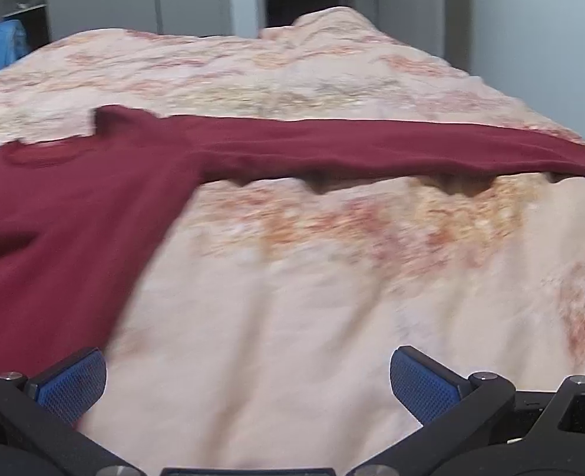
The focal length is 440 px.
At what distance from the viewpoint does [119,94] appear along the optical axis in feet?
2.288

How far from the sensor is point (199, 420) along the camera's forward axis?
17.1cm

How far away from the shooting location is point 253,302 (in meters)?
0.234

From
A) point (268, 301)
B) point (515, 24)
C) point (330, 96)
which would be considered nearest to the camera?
point (268, 301)

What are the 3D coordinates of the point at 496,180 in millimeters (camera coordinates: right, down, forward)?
(167, -47, 332)

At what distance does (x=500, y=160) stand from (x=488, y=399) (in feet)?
1.052

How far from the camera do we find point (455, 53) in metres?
2.432

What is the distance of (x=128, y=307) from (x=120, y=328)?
16 mm

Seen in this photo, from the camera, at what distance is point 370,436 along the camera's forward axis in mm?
166

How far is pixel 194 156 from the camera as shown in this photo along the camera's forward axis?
36.5 cm

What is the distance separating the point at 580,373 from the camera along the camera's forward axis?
17.6 centimetres

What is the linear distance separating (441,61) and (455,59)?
1915mm

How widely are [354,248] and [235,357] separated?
0.107m

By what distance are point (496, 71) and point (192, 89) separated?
6.567ft

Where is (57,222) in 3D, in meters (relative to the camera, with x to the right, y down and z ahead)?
(-0.169, -0.012, 0.287)

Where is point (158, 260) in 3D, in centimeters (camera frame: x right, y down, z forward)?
(-8.1, 1.4, 25.9)

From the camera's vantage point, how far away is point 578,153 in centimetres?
35.6

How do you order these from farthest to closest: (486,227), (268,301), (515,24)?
(515,24)
(486,227)
(268,301)

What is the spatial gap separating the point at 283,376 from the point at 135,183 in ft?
0.697

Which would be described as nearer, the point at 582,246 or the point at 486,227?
the point at 582,246

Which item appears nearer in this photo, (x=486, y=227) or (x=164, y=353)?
(x=164, y=353)

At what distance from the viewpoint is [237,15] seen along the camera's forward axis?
2.552m

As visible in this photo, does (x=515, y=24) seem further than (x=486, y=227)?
Yes
